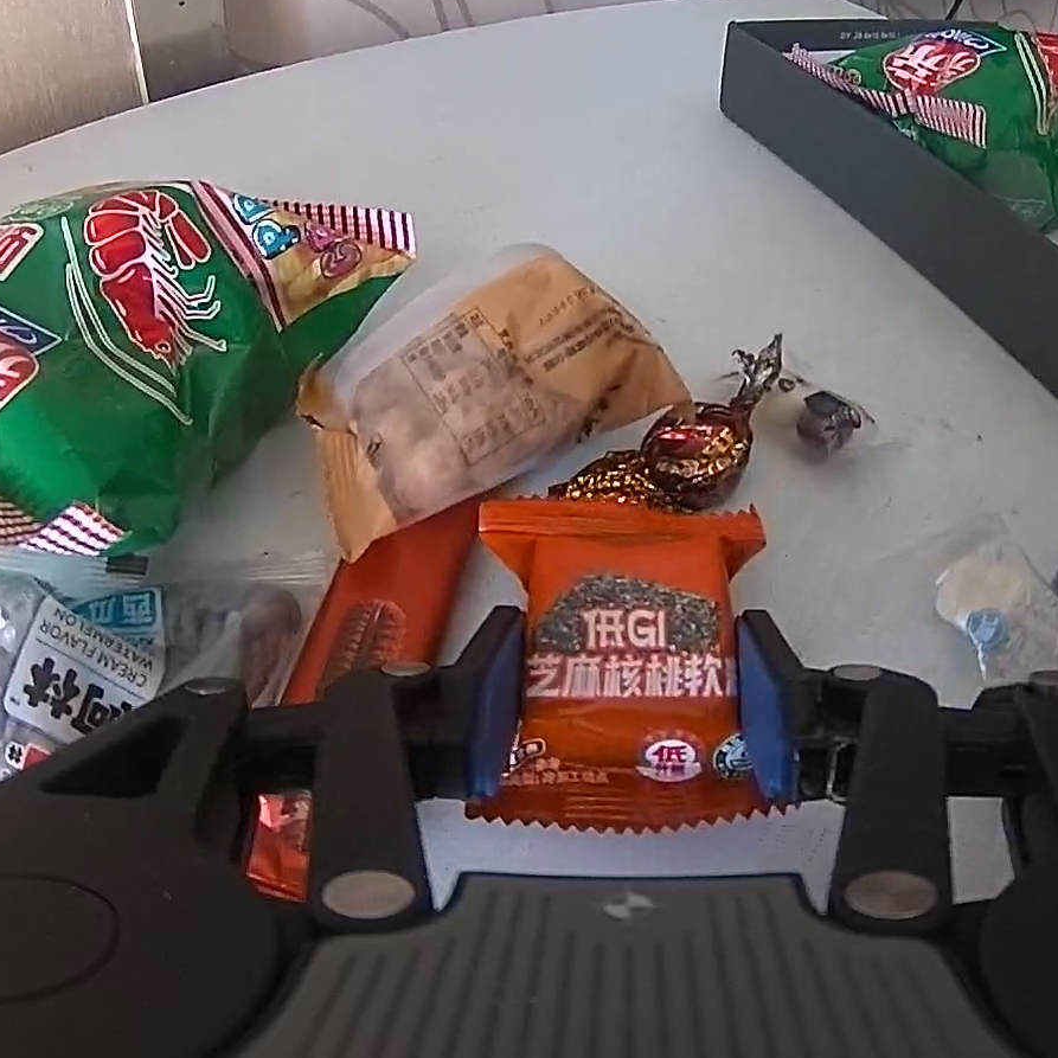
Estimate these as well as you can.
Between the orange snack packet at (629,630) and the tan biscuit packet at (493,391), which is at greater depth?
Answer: The tan biscuit packet, it's more distant.
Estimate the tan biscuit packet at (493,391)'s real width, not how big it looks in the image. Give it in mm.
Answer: Roughly 45 mm.
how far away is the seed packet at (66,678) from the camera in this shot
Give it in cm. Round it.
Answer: The camera is 12 cm from the seed packet at (66,678).
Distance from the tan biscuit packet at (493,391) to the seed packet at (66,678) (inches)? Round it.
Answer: Close to 4 in.
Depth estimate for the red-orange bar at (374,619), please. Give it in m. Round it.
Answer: 0.16 m from the camera.
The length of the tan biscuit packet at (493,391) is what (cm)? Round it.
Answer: Around 7 cm long.
